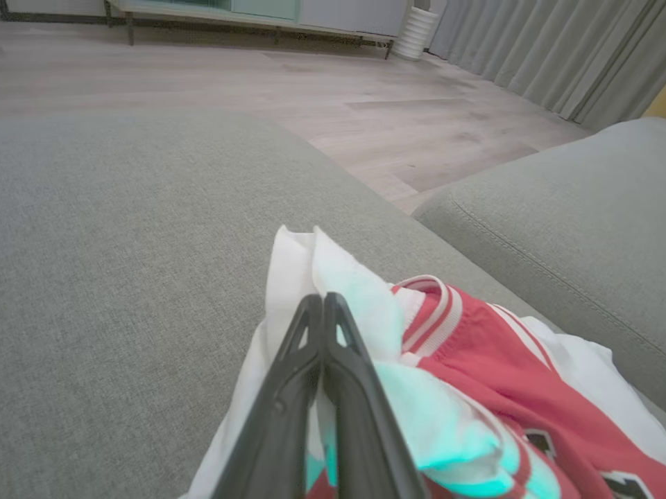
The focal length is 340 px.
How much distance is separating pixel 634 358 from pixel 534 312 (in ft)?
0.59

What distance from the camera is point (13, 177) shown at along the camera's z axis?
229 mm

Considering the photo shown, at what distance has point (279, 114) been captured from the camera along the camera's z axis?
4.726ft

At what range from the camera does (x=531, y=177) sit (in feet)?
1.77

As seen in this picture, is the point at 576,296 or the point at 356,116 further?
the point at 356,116

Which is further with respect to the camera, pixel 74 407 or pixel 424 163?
pixel 424 163

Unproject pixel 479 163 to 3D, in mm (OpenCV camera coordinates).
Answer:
(662, -388, 1604)

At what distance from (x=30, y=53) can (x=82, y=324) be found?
184.2 centimetres

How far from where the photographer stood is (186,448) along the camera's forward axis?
12.5cm

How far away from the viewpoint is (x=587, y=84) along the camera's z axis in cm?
279.4

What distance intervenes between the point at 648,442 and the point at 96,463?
268 millimetres

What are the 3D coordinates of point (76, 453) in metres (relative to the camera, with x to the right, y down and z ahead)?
(-0.096, 0.076, 0.115)

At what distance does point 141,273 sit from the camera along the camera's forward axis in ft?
0.61

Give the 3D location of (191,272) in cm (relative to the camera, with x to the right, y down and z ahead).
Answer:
(-8.3, 1.4, 19.5)

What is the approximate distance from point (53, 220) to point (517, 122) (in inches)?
107.69

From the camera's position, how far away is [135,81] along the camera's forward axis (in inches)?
53.56

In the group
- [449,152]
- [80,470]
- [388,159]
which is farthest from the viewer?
[449,152]

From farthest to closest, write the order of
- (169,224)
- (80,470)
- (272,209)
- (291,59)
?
1. (291,59)
2. (272,209)
3. (169,224)
4. (80,470)

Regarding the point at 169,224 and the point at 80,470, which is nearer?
the point at 80,470

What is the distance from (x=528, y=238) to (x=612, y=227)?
0.13 m

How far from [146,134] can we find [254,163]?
105mm

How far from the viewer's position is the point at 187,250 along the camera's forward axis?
208 mm

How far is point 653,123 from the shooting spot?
1.53 meters
